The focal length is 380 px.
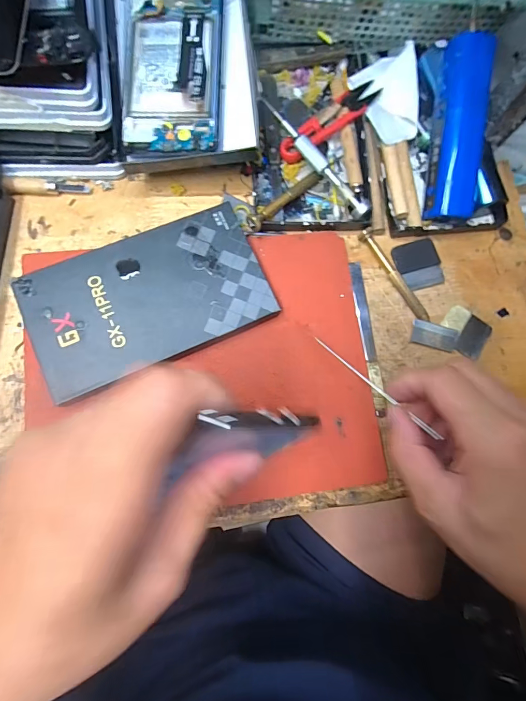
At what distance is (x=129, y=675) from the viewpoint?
0.353 metres

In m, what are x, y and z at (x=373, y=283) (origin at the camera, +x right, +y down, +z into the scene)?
(0.093, -0.057, 0.322)

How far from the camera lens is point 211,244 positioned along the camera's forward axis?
11.50 inches

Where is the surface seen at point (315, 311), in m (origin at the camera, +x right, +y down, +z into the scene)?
(0.042, -0.031, 0.307)

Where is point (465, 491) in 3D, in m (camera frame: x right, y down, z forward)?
(0.101, 0.071, 0.191)

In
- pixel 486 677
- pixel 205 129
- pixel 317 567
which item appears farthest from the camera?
pixel 317 567

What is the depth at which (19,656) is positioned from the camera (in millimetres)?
126

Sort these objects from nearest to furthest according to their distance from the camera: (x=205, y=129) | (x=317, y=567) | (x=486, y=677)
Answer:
(x=205, y=129), (x=486, y=677), (x=317, y=567)

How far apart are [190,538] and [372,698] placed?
254 millimetres

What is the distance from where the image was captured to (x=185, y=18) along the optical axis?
0.911 ft

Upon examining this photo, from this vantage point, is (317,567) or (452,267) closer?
(452,267)

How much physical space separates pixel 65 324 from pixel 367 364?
9.00 inches

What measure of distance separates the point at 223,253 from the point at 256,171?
0.088 m

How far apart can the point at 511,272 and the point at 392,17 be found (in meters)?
0.236

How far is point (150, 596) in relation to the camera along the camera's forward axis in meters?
0.145

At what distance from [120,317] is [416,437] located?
8.43 inches

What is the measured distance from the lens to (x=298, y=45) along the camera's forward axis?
0.331m

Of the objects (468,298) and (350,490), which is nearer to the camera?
(350,490)

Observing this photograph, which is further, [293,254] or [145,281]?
[293,254]

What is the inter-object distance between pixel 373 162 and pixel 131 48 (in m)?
0.205

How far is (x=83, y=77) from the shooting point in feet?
0.817

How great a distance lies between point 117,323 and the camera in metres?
0.275

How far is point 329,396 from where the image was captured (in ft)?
0.965
